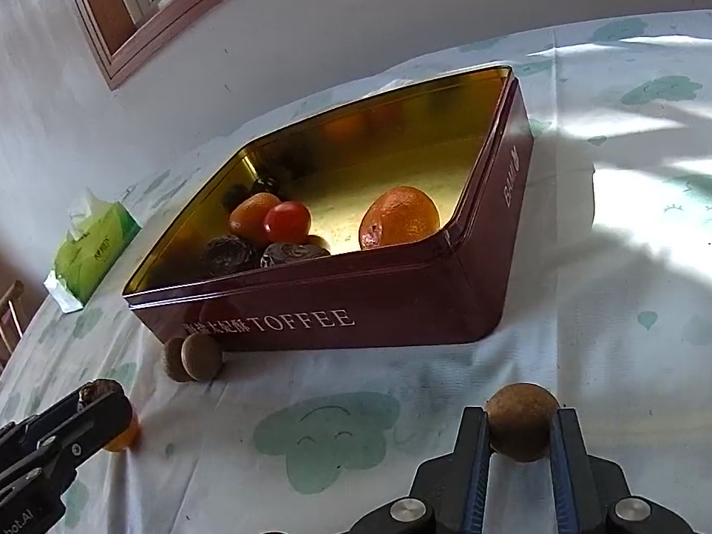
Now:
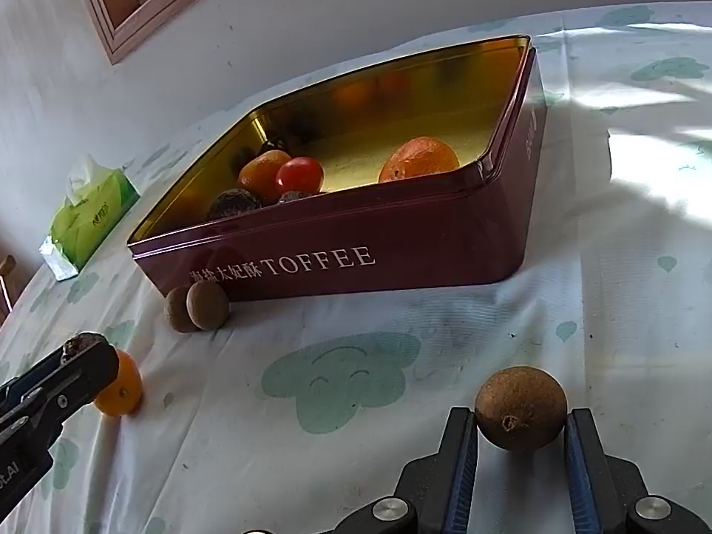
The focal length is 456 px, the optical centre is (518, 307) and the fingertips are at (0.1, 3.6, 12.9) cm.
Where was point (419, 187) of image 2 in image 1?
[391, 255]
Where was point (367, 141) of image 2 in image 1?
[360, 176]
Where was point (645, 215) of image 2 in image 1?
[627, 265]
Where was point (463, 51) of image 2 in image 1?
[449, 83]
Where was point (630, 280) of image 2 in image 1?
[607, 340]
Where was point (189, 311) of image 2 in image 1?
[183, 363]
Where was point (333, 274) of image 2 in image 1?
[317, 333]
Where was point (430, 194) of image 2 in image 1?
[401, 262]
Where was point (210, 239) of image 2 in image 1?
[199, 297]
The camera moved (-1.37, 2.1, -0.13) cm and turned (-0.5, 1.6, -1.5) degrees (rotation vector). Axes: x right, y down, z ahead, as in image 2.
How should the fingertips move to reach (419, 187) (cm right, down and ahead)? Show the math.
Same point in image 1: (391, 255)
Lens distortion: small
Corrected for the turn = (391, 255) rotated by (0.5, -1.6, 1.5) degrees = (379, 247)
Disparity in y = 247 - 187 = 60 px
Pixels from centre = 247 - 307 = -60 px
Depth = (focal length · move down - pixels from centre · move ahead) / disparity = (456 · 2.1 - (-60) · (-0.13)) / 60 = (957.6 - 7.8) / 60 = 949.8 / 60 = 15.8 cm
Right of the camera ≈ -3.6 cm
Down from the camera ≈ -4.3 cm
Offset = (right, down, depth) - fingertips = (-3.6, -4.3, 15.8) - (0.1, 3.6, 12.9) = (-3.7, -7.9, 2.9) cm
Would the fingertips close on that exact spot? no
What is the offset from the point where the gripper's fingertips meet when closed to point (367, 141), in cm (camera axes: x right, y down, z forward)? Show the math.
Same point in image 1: (360, 176)
Lens distortion: too large to triangulate
Estimated depth ≈ 30.2 cm
Right of the camera ≈ -10.9 cm
Down from the camera ≈ -12.0 cm
Offset = (right, down, depth) - fingertips = (-10.9, -12.0, 30.2) - (0.1, 3.6, 12.9) = (-11.0, -15.6, 17.3) cm
Would the fingertips close on that exact spot? no
